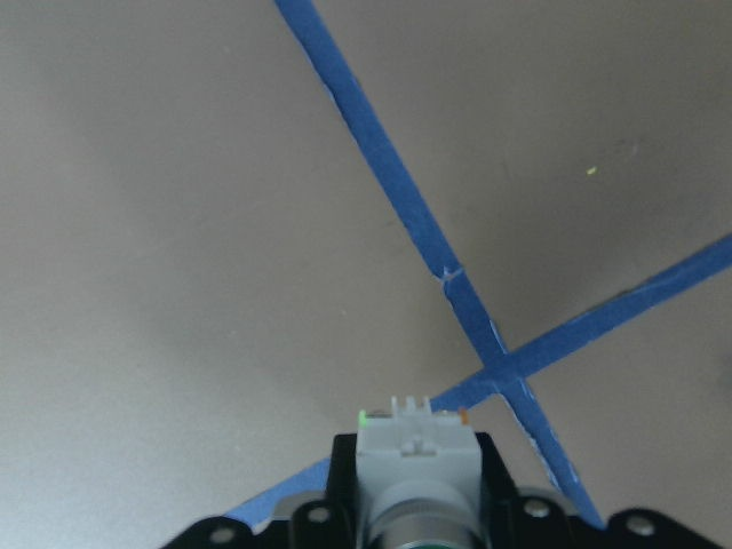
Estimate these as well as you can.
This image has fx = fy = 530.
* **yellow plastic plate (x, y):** no yellow plastic plate in this image
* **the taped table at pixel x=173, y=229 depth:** 226 mm
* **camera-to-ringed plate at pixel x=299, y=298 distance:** not visible
